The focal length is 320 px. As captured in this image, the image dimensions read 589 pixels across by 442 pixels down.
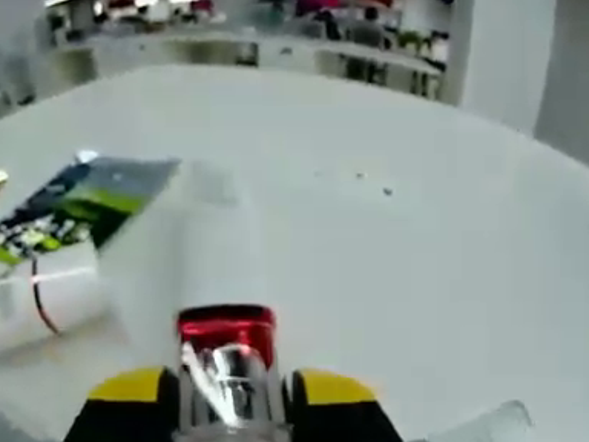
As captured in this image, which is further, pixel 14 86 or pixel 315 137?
pixel 14 86

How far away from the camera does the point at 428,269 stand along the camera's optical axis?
8.45 inches

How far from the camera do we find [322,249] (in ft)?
0.72

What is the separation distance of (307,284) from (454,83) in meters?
2.55

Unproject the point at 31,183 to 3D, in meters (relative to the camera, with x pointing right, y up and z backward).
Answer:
(-0.263, 0.041, -0.250)

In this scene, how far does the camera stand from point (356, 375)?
0.14 metres

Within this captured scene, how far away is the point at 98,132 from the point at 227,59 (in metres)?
2.71

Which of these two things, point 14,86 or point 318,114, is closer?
point 318,114

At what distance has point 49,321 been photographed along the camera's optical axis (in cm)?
11.6

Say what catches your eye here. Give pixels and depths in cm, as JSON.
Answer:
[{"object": "white tube", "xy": [32, 300], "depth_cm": 11.3}, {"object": "green printed packet", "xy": [74, 207], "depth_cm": 21.9}, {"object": "blurred white cylinder", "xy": [217, 246], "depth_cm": 20.8}, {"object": "red collar", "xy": [227, 330], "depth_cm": 11.1}]

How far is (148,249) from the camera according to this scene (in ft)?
0.65

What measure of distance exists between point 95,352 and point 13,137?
453mm

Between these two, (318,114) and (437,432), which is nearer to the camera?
(437,432)

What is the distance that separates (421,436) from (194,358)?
108 mm

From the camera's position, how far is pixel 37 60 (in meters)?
2.35

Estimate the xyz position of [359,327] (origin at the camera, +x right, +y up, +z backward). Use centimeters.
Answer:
(3.7, -5.7, -16.8)

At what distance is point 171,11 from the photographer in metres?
3.52

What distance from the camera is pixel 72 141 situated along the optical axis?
1.114 feet
